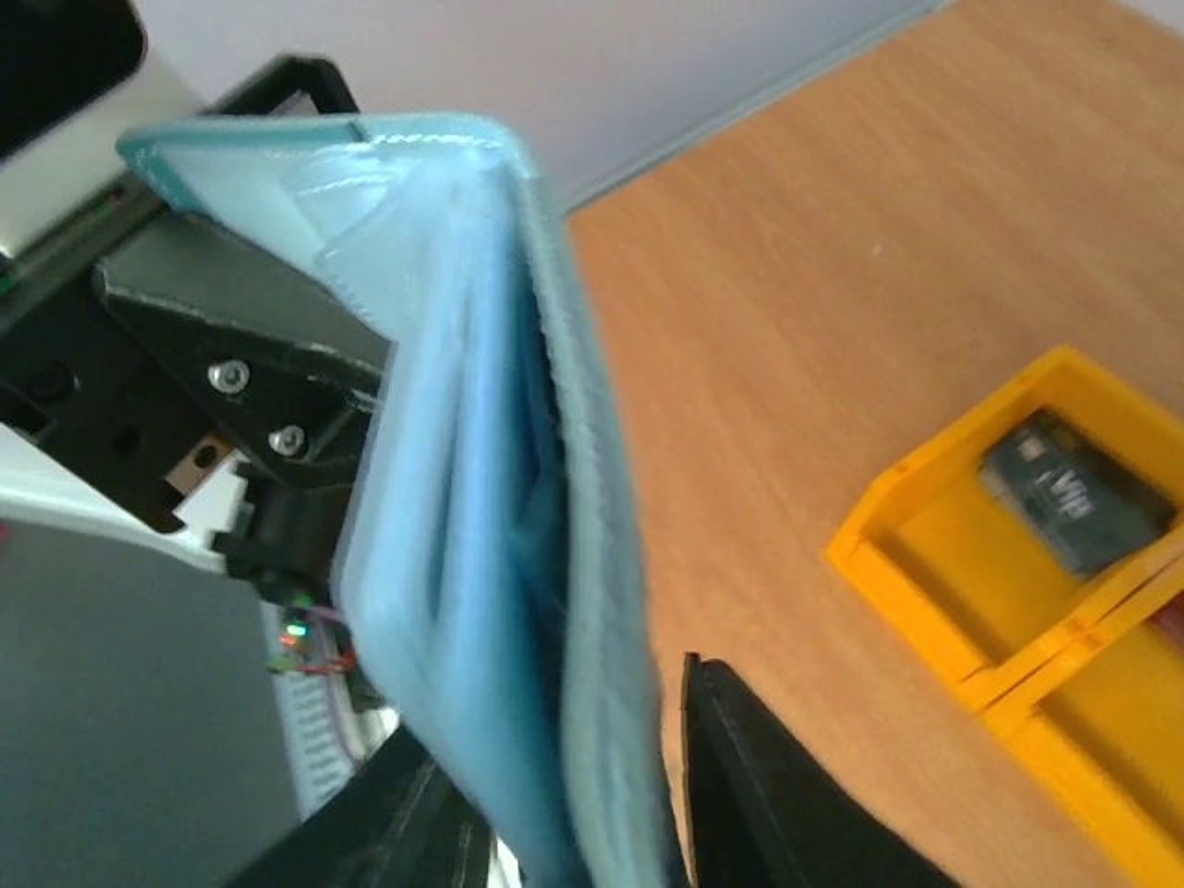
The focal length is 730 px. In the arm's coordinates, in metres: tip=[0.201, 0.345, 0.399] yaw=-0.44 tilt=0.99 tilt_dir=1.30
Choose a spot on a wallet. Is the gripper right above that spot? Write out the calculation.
Wallet: at (491, 581)
Going straight down, the gripper lands at: (591, 696)
Error right in the image: about 0.002 m
Error up in the image: about 0.002 m
Image right, in the arm's axes = (cos(yaw), sin(yaw)) = (cos(-0.44), sin(-0.44)) = (0.905, -0.426)
Image up, in the arm's axes = (-sin(yaw), cos(yaw)) = (0.426, 0.905)
Move = error right * image right + error up * image up = 0.002 * (0.905, -0.426) + 0.002 * (0.426, 0.905) = (0.003, 0.001) m
Target = tip + move = (0.201, 0.345) + (0.003, 0.001) = (0.204, 0.346) m
Length of the move = sqrt(0.003^2 + 0.001^2) = 0.003 m
Lined up (within 0.02 m)? 0.003 < 0.02, so yes
